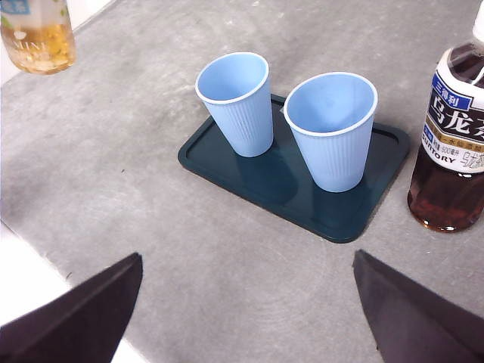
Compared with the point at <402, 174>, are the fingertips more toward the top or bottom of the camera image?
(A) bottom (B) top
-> A
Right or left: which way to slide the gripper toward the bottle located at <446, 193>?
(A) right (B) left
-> A
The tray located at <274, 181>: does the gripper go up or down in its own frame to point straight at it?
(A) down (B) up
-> A
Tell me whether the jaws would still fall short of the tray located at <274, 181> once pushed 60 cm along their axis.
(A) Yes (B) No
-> B
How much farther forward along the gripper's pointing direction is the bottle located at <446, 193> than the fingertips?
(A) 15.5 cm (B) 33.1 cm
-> A
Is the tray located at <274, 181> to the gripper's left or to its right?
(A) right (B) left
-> A
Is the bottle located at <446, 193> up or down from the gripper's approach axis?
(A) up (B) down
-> B
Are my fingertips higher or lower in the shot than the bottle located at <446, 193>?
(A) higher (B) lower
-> B
